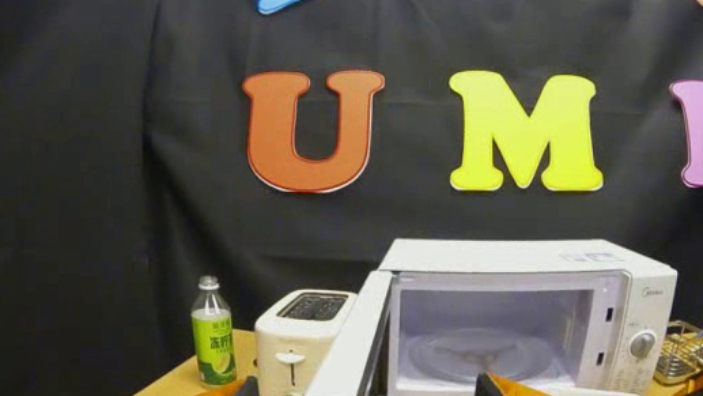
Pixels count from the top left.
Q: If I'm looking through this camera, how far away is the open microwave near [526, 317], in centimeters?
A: Looks like 67.0 cm.
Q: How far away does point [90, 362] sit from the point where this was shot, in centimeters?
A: About 74.8 cm from the camera.
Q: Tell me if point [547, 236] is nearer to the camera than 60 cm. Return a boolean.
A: False
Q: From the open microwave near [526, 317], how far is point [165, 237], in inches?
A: It comes to 30.5 in.
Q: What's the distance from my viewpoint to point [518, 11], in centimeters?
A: Looks like 87.9 cm.
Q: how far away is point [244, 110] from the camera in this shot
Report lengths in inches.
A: Point [244, 110] sits about 36.7 in away.
